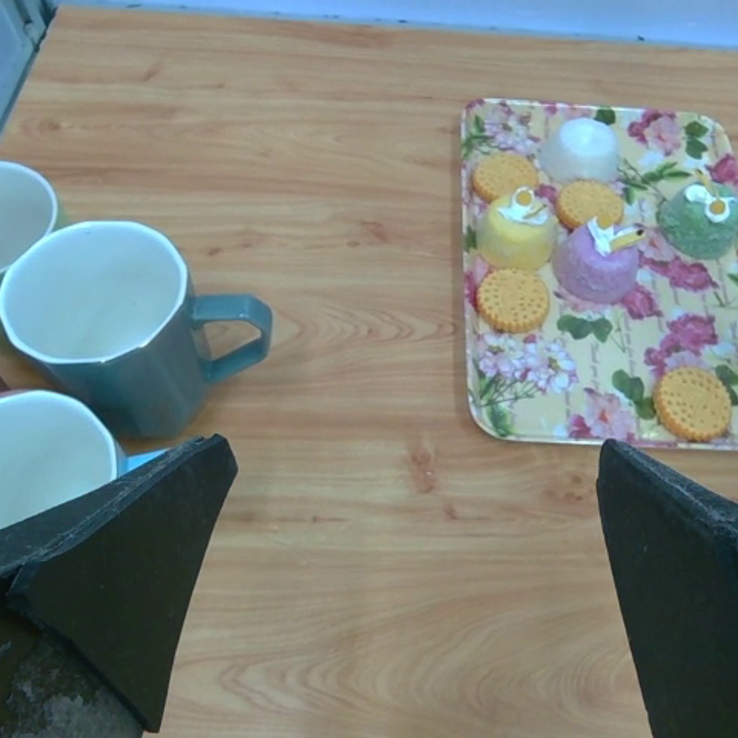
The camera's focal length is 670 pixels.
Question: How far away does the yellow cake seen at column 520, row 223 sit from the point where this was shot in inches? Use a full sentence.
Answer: The camera depth at the yellow cake seen at column 520, row 223 is 17.4 inches.

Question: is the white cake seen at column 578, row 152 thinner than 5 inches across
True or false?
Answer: True

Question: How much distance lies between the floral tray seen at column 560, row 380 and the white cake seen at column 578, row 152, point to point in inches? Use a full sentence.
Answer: The segment joining the floral tray seen at column 560, row 380 and the white cake seen at column 578, row 152 has a length of 7.2 inches.

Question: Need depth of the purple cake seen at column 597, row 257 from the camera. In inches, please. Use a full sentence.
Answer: From where the picture was taken, the purple cake seen at column 597, row 257 is about 17.0 inches away.

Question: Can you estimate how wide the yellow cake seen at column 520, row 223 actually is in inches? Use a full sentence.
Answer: The span of the yellow cake seen at column 520, row 223 from edge to edge is 2.1 inches.

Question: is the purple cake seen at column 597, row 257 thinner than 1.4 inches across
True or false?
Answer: False

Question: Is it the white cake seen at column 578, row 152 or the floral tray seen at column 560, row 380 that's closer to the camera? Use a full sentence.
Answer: Of the white cake seen at column 578, row 152 and the floral tray seen at column 560, row 380, the one in front from the camera's view is the floral tray.

